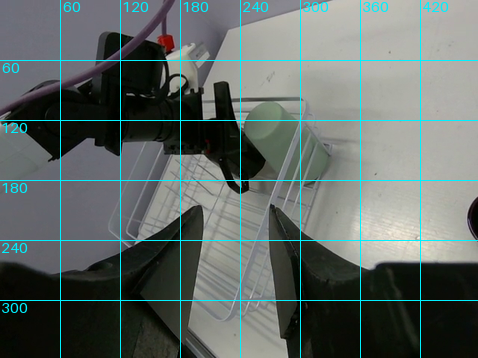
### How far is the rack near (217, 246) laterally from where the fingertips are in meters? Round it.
Estimate: 0.05m to the left.

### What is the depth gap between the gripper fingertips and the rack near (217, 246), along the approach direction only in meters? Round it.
Around 0.17m forward.

